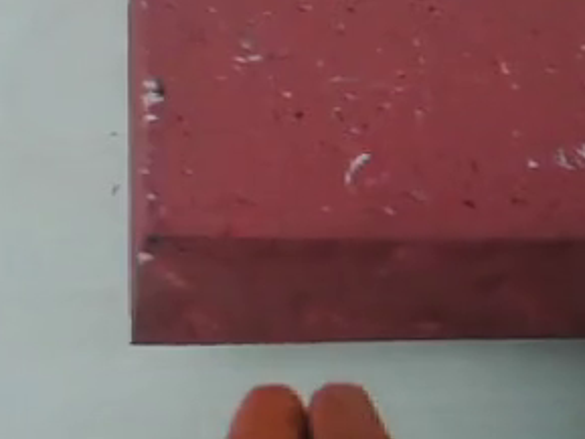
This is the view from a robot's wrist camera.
Query: Estimate, in the real 3D scene, the distance from point 500,395 to point 474,427. Use cm.
Result: 1.3
Query: Judge whether point 557,371 lies more than 70 centimetres away from the camera. Yes or no?
Result: No.
Query: For this image, determine the depth of point 110,15. Use cm.
Result: 29.1
Query: what depth is point 500,395 at
Use cm.
Result: 29.9
Query: does point 122,403 sit further than 20 centimetres away from the lens
Yes or no?
Result: Yes.
Query: how far point 61,114 from point 122,403
Use cm.
Result: 8.3
Query: Work out how far point 96,118 is from the camera's viewpoint. Use cm.
Result: 28.6
